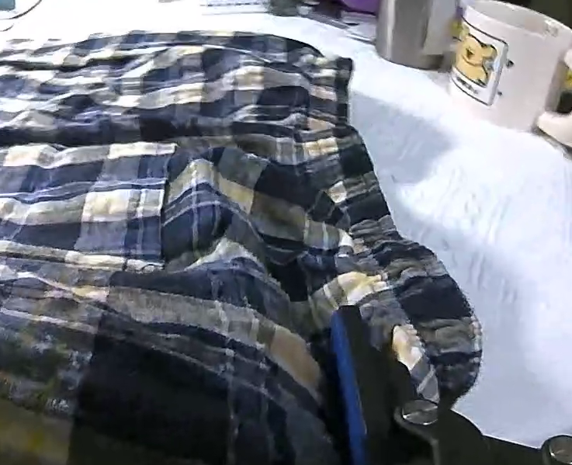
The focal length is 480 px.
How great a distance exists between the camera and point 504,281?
0.699ft

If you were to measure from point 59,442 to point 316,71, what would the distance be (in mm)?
271

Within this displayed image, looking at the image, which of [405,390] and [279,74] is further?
[279,74]

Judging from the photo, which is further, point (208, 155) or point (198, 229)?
point (208, 155)

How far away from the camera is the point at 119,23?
46.8 cm

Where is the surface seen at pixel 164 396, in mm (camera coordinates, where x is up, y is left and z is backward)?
(-24, 18, -66)

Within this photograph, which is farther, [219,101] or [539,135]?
[539,135]

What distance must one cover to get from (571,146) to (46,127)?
0.358m

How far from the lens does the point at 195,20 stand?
47.9cm

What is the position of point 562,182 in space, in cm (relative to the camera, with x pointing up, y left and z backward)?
(3.1, -18.3, -28.1)

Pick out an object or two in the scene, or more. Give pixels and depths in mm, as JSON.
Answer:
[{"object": "white-covered bench", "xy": [496, 213], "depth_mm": 251}]

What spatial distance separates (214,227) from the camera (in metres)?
0.141

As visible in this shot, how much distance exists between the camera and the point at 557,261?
22.4cm

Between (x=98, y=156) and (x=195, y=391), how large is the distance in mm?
148

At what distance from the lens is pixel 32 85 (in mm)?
324

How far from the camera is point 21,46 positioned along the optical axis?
386 millimetres

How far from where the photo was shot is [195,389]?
70mm

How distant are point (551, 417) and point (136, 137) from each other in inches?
9.83
